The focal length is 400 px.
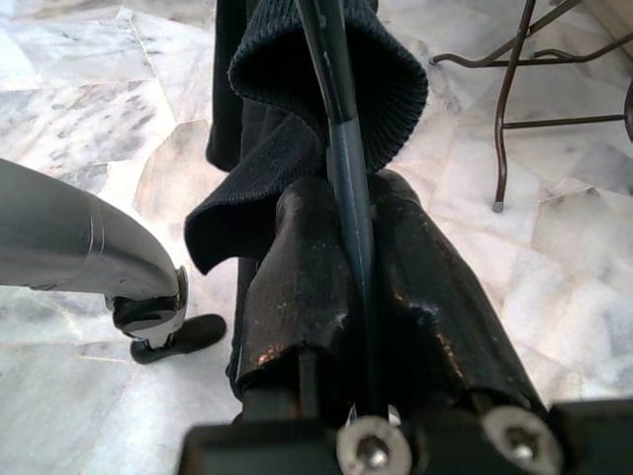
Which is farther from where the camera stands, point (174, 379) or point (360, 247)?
point (174, 379)

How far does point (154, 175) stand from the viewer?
916 millimetres

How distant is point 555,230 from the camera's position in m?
1.027

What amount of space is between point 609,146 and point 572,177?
217 mm

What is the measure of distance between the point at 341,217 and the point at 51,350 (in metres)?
0.874

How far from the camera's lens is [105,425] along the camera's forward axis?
0.688 metres

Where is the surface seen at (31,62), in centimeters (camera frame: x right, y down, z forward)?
(-78.0, -45.9, 107.9)

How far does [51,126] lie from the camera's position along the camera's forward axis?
38.06 inches

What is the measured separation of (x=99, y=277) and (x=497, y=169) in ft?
3.497

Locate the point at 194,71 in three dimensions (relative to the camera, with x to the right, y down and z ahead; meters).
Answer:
(-0.348, -0.450, 1.117)

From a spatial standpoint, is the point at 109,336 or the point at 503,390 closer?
the point at 503,390

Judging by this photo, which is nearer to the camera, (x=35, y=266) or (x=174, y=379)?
(x=35, y=266)

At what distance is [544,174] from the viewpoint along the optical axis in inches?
44.89

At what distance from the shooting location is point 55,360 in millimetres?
735

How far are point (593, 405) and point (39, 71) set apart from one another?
53.32 inches

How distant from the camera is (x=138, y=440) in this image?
67.8 cm

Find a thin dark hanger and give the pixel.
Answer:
[341,148]

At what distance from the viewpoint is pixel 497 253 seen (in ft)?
3.184
